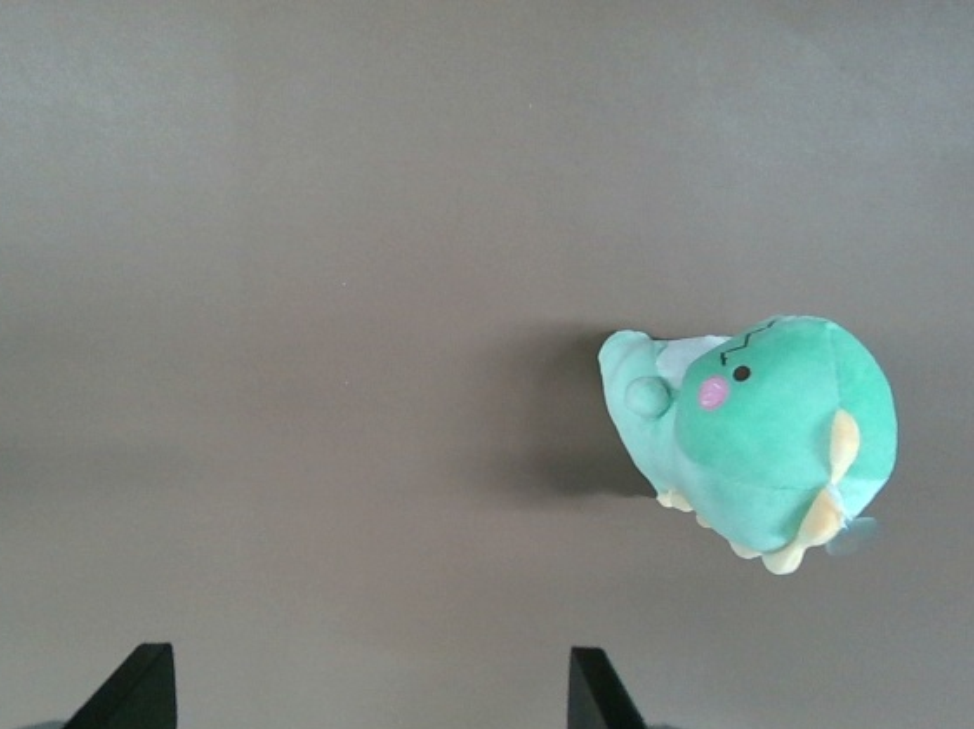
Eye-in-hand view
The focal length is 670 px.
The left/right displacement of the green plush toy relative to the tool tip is 18 cm right.
